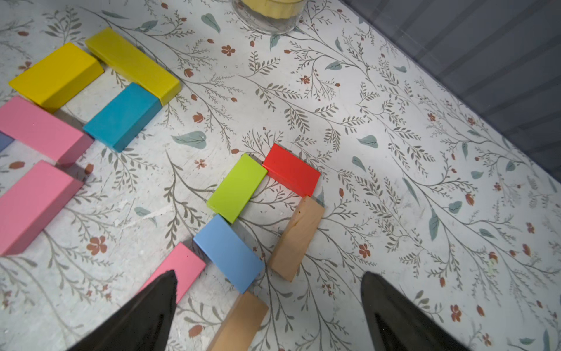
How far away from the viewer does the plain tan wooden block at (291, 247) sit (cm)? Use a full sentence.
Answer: From the viewpoint of this photo, the plain tan wooden block at (291, 247) is 18.5cm away.
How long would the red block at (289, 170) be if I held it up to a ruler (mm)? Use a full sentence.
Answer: The real-world length of the red block at (289, 170) comes to approximately 60mm.
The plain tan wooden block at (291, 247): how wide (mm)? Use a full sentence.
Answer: The span of the plain tan wooden block at (291, 247) from edge to edge is 27mm.
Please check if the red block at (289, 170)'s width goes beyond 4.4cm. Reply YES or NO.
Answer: NO
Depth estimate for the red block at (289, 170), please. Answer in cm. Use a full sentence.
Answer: Along the camera's viewing axis, the red block at (289, 170) is 20.8cm out.
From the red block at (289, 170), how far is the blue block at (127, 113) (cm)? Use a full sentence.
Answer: The 3D distance between the red block at (289, 170) and the blue block at (127, 113) comes to 16.1cm.
